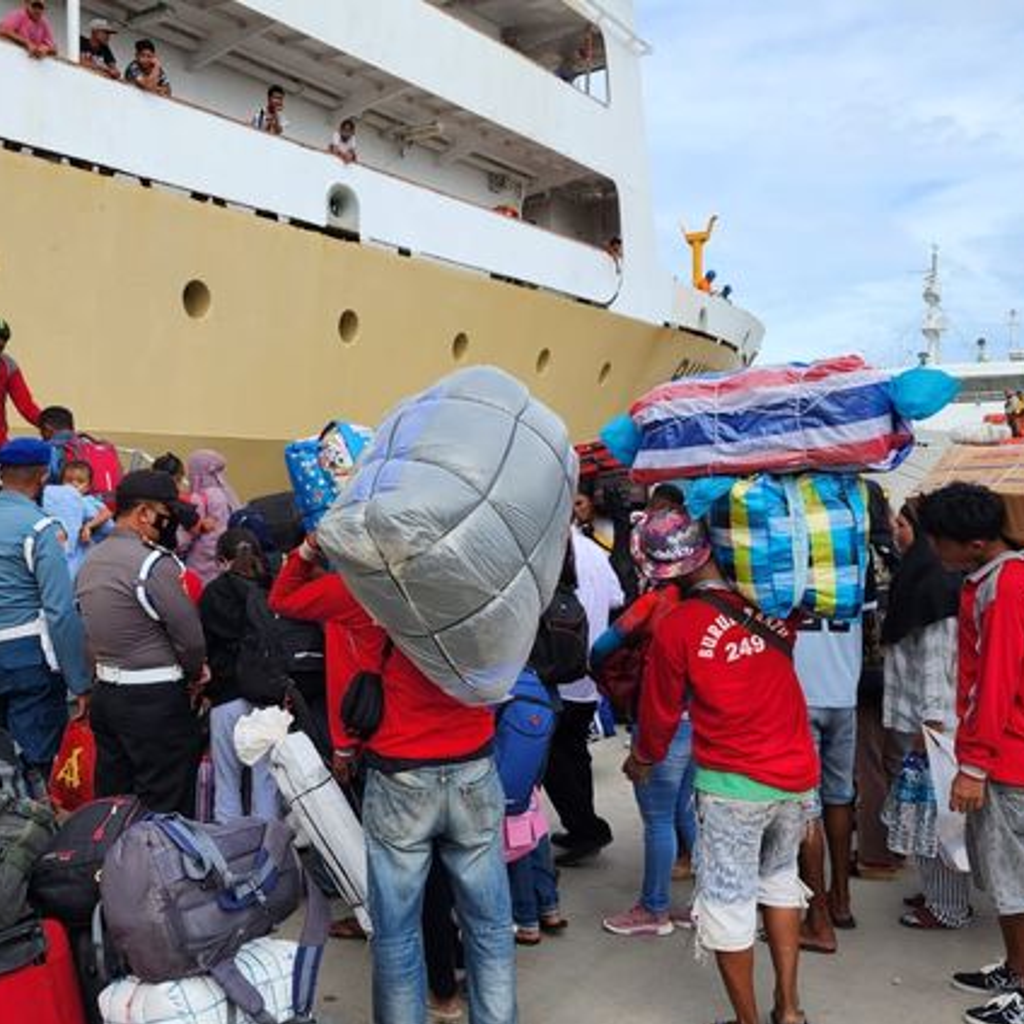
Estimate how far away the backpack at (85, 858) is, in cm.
263.5
